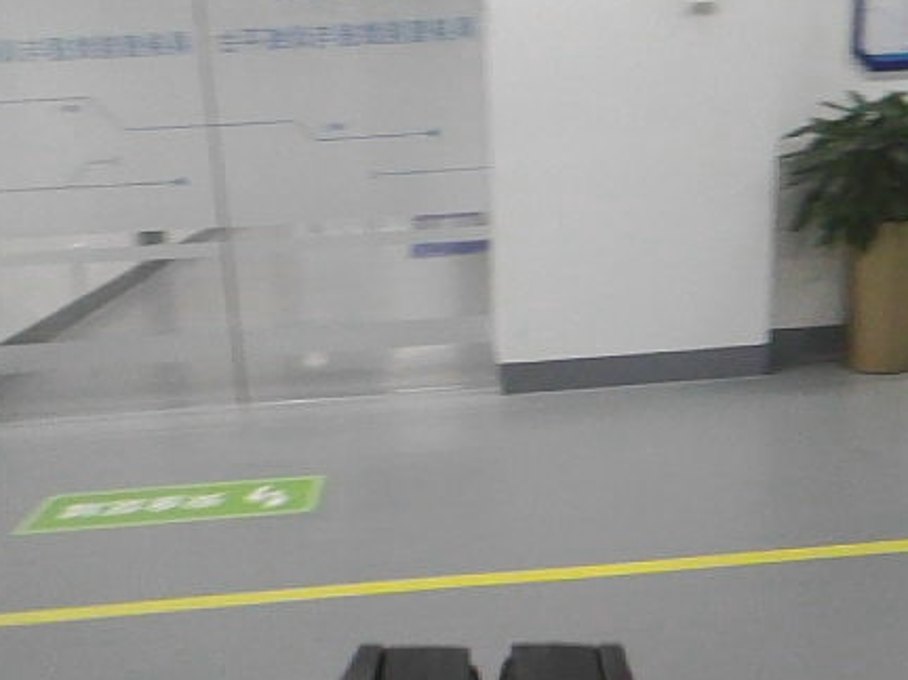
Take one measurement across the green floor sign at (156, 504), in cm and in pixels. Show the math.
True size ≈ 74.6 cm
Endpoints: (33, 514), (319, 493)
Size in the image = √((319 - 33)² + (514 - 493)²) = 287 px
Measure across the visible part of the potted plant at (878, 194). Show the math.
True size ≈ 83.8 cm
Endpoints: (849, 342), (899, 90)
Size in the image = √((899 - 849)² + (342 - 90)²) = 257 px
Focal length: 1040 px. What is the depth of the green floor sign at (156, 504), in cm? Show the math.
Distance = focal length × true size / size in the image = 1040 × 74.6 / 287 = 270.3 cm
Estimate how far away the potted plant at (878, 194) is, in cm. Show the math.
Distance = focal length × true size / size in the image = 1040 × 83.8 / 257 = 339.1 cm
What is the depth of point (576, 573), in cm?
221.6
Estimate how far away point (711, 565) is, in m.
2.222
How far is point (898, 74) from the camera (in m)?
3.542
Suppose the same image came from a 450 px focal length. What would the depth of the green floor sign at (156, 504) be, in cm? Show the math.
Distance = focal length × true size / size in the image = 450 × 74.6 / 287 = 117.0 cm
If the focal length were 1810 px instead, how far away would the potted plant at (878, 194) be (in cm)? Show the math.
Distance = focal length × true size / size in the image = 1810 × 83.8 / 257 = 590.2 cm
